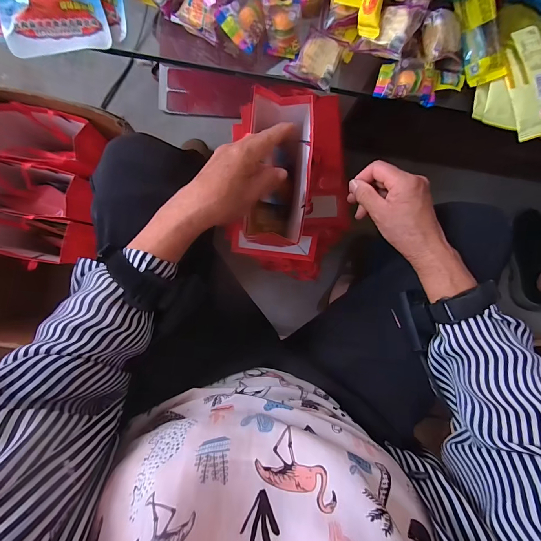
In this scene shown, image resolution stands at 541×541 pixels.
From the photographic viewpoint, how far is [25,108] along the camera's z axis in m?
0.515

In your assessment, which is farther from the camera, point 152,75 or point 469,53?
point 152,75

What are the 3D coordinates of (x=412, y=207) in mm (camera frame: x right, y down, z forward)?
(150, -67, 318)

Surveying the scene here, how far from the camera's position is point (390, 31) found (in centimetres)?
30.2

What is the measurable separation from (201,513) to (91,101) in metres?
1.013

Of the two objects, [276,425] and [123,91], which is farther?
[123,91]

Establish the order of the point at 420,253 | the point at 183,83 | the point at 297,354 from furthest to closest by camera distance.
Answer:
the point at 183,83 → the point at 297,354 → the point at 420,253

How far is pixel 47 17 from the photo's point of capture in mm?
302

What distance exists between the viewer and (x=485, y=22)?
1.050ft

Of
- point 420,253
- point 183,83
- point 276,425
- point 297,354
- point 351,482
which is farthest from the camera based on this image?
point 183,83

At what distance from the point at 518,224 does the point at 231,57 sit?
858 millimetres

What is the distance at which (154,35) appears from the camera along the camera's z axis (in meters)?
0.786

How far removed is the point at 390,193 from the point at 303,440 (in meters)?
0.264

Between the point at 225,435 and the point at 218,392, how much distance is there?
0.087 metres

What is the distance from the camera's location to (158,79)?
0.783 meters

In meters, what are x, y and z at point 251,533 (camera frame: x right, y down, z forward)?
(-0.012, 0.166, 0.189)

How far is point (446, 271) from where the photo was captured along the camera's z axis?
30.9cm

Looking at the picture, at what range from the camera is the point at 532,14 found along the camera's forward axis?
33.3cm

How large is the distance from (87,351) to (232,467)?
0.508ft

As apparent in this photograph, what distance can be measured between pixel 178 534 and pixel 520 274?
36.75 inches

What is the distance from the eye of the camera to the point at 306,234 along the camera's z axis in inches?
26.12

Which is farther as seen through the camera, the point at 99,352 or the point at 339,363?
the point at 339,363

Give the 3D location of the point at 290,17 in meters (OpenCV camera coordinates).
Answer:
(0.021, -0.259, 0.307)
